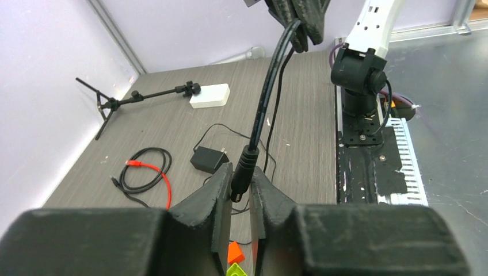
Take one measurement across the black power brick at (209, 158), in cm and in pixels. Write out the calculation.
Actual size ≈ 5.0 cm
Opposite edges: (206, 171), (213, 149)
Size in pixels = √((213 − 206)² + (171 − 149)²) = 23 px
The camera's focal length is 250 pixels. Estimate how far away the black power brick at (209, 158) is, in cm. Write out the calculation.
Distance from the camera = focal length × actual size ÷ size in pixels = 250 × 5.0 ÷ 23 = 54.3 cm
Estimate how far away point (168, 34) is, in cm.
83.6
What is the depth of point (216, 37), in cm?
81.2
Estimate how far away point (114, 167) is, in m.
0.644
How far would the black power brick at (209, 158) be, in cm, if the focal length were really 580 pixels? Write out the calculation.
Distance from the camera = focal length × actual size ÷ size in pixels = 580 × 5.0 ÷ 23 = 126.1 cm
